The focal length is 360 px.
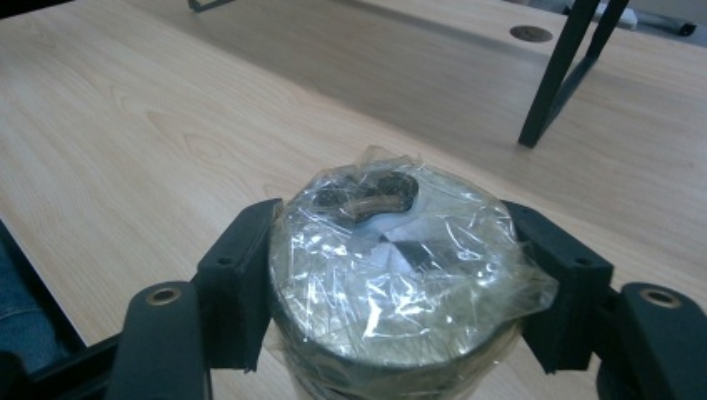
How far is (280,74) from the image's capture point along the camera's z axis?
0.445m

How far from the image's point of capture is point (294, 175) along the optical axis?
1.056ft

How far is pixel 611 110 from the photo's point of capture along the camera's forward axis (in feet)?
1.260

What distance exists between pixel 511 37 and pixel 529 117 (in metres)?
0.255

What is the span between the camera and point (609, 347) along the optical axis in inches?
2.65

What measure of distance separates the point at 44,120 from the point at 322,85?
0.300 metres

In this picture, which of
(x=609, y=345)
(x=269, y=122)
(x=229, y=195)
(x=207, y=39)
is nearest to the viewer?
(x=609, y=345)

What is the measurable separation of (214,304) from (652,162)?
398 mm

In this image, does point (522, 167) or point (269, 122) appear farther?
point (269, 122)

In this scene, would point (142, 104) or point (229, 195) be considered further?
point (142, 104)

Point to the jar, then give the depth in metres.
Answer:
(392, 257), 0.083 metres

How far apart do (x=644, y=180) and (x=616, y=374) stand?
1.063 feet

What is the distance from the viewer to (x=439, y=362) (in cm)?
6.7

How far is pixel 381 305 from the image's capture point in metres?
0.074

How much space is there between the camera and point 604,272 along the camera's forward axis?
0.070 metres

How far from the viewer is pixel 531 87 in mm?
416

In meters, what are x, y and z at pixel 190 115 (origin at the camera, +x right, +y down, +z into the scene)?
(-0.173, -0.090, 0.386)

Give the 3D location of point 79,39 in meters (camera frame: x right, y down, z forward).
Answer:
(-0.398, -0.235, 0.524)
